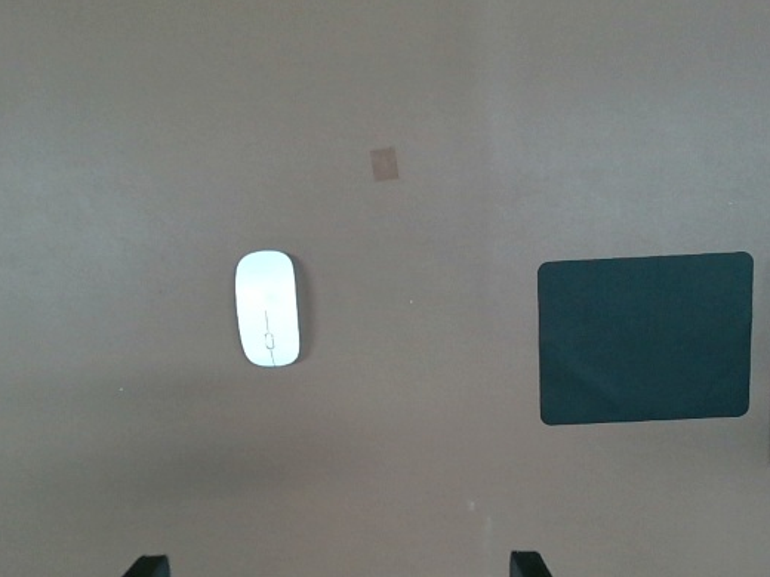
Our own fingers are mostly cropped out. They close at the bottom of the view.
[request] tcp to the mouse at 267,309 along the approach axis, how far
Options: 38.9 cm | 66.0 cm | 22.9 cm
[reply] 38.9 cm
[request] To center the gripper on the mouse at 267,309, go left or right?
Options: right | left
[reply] left
